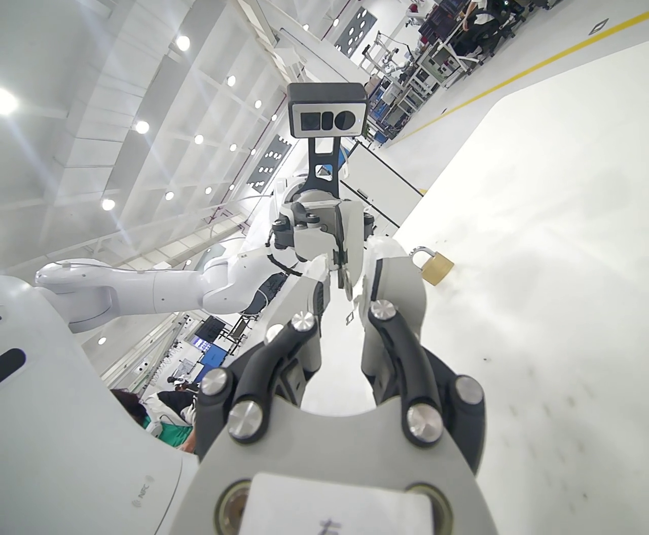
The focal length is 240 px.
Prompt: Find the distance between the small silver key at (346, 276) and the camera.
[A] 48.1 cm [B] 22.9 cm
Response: [B] 22.9 cm

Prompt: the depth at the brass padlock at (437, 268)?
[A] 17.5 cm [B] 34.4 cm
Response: [B] 34.4 cm

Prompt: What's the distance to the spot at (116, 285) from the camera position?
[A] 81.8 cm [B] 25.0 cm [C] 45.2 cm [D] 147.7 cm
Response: [C] 45.2 cm

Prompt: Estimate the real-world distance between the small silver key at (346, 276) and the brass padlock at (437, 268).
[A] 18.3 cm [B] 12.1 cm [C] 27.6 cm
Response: [A] 18.3 cm

